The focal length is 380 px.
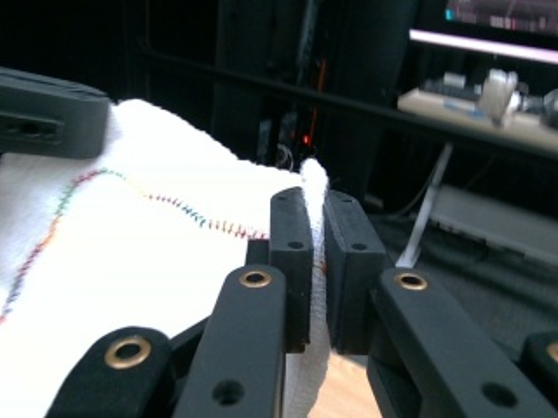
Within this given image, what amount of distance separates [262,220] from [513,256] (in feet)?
6.60

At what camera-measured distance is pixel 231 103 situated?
4.827ft

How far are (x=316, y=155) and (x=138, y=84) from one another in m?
1.01

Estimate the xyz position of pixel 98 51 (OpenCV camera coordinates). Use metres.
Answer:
(-0.552, -0.483, 1.154)

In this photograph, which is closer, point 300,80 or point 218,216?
point 218,216

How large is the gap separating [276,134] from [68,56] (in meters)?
0.98

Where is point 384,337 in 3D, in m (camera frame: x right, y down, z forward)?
(0.020, 0.024, 0.071)

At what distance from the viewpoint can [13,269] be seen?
0.14 m

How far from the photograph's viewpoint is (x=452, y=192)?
145.5cm

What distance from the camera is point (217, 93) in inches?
57.67

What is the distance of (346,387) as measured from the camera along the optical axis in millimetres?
387

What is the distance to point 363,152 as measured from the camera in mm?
1502

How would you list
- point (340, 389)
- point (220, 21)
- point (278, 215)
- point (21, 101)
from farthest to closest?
point (220, 21)
point (340, 389)
point (21, 101)
point (278, 215)

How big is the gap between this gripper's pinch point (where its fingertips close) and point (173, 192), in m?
0.06

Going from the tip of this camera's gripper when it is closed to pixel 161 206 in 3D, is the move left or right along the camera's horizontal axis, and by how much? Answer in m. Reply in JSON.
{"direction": "left", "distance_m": 0.053}

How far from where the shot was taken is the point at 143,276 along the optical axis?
0.12 meters

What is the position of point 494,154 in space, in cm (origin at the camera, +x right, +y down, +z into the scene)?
(46.7, -11.9, 81.6)

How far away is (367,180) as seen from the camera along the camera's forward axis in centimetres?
146.5

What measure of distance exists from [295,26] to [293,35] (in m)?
0.04

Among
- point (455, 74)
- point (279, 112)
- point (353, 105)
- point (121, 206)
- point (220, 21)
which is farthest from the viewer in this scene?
point (279, 112)

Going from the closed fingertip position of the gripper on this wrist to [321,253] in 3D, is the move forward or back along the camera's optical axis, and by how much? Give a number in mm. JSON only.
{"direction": "back", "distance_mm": 18}

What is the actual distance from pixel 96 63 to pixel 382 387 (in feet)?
4.37

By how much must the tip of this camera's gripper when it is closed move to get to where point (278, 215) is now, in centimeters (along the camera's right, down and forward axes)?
(-0.9, -0.5, -2.1)

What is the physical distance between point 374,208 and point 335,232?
6.455 ft

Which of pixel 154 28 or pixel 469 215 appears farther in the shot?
pixel 469 215

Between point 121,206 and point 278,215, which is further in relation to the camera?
point 121,206

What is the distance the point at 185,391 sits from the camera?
46 mm
